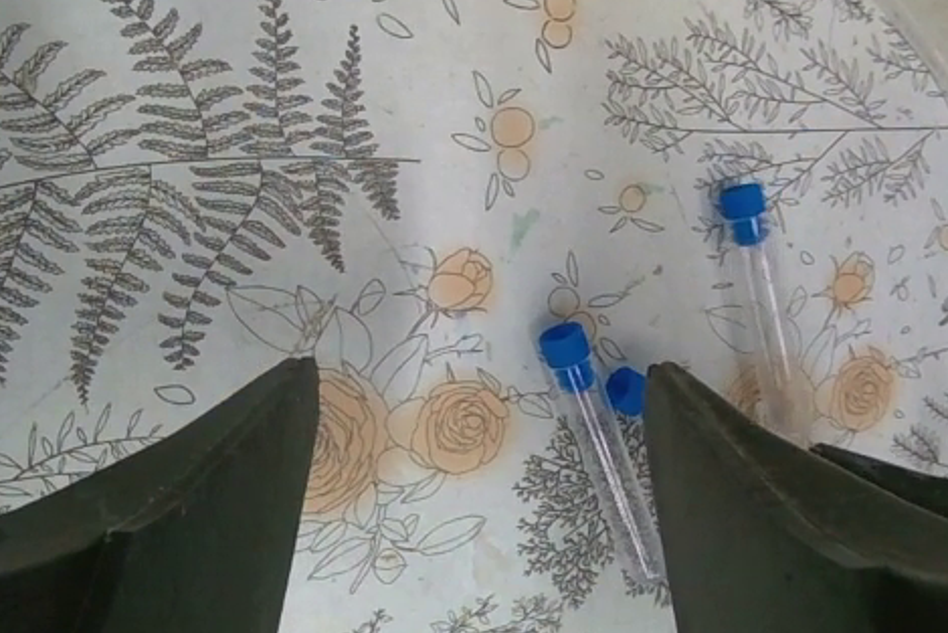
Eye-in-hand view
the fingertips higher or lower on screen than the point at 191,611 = higher
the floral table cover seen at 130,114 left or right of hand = left
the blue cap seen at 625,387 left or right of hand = right
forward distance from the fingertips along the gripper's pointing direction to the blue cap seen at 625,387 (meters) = 0.055
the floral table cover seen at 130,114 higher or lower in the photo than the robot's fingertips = higher
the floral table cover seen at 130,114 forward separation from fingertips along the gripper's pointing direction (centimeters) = 7.4
